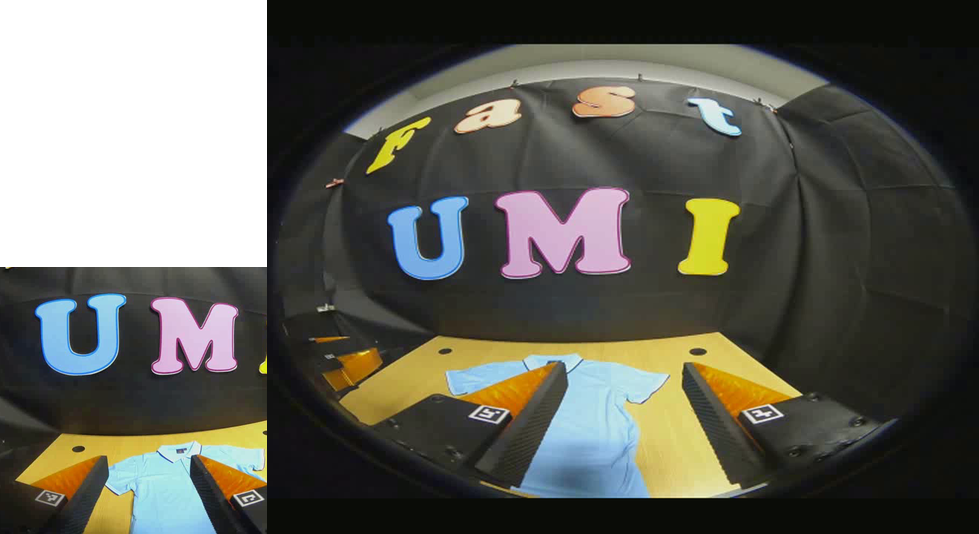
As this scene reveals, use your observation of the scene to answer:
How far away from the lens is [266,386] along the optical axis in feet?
2.053

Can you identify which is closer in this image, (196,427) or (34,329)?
(34,329)

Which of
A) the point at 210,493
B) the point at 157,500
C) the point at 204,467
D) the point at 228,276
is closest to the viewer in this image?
the point at 210,493

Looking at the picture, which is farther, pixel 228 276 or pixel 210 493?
pixel 228 276

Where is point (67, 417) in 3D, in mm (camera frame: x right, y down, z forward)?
(-282, 90, 706)

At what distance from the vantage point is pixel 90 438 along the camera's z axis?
751mm

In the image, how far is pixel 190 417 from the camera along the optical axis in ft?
2.293

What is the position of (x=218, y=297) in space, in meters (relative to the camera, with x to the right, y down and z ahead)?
(0.319, -0.443, 0.492)

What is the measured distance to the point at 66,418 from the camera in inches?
27.96

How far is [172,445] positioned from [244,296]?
2.520 feet

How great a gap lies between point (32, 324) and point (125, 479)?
69.3 centimetres

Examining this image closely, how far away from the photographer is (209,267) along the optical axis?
17.59 inches

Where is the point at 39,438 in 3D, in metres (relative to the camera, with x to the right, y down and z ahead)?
(-0.442, 0.213, 0.711)

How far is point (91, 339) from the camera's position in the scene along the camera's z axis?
55.3cm

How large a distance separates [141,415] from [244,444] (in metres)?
0.441

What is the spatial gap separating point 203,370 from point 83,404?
485 millimetres

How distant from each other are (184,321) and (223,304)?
191mm

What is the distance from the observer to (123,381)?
2.037ft

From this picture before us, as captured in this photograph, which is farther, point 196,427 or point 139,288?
point 196,427

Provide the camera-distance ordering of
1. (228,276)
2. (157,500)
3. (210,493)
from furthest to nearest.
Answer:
1. (228,276)
2. (157,500)
3. (210,493)

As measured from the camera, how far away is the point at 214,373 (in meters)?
0.606

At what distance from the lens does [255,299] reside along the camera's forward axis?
470 mm

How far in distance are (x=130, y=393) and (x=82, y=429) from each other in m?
0.296
